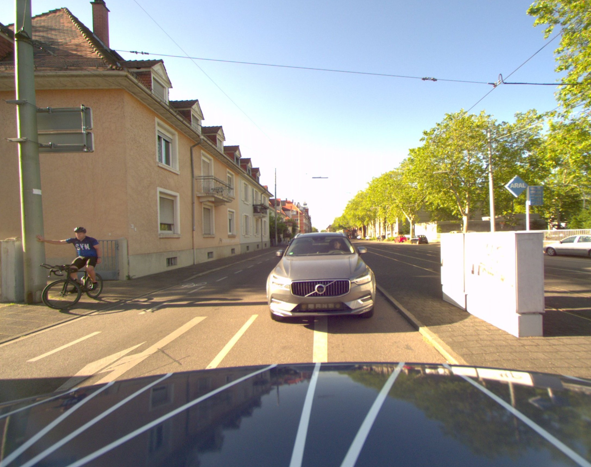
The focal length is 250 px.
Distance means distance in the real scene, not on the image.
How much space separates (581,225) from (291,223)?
49.4 m

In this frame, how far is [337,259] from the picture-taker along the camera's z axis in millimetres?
5168

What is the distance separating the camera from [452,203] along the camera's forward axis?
3090cm

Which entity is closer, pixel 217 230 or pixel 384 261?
pixel 384 261

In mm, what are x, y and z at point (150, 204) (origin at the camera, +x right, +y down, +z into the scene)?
(-6130, -1238, 11321)

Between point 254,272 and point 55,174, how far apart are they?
8297 mm

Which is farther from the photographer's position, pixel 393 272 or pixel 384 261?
pixel 384 261

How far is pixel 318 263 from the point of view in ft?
16.1

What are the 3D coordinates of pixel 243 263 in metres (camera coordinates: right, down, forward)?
(-3.32, 2.02, 16.81)

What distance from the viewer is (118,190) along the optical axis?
9.93 meters

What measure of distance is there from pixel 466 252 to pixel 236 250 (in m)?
19.3

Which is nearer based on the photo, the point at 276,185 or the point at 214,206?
the point at 214,206

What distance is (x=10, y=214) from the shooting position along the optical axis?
34.0 feet

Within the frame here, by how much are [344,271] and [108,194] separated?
9.88 m

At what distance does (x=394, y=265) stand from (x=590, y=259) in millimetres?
12121

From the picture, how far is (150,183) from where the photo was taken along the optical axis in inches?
446

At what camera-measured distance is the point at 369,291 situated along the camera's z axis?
4.02 m

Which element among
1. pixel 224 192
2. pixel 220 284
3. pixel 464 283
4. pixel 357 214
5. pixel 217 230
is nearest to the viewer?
pixel 464 283

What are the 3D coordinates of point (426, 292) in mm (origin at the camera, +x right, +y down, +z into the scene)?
(3440, 1547, 6087)

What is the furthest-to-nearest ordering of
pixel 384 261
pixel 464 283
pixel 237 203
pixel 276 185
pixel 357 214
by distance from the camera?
pixel 357 214, pixel 276 185, pixel 237 203, pixel 384 261, pixel 464 283

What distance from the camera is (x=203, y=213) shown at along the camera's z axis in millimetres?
16226

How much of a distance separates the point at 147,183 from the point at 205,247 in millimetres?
5790

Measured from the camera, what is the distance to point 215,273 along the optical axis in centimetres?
1253
